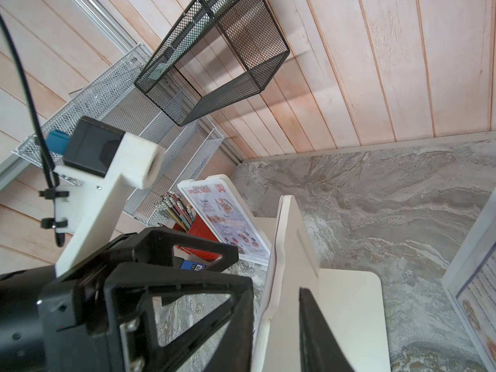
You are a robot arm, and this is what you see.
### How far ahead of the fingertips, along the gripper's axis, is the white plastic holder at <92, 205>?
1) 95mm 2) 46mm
2)

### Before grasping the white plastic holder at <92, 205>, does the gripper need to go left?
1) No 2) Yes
2)

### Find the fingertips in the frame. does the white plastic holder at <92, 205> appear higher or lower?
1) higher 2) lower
1)

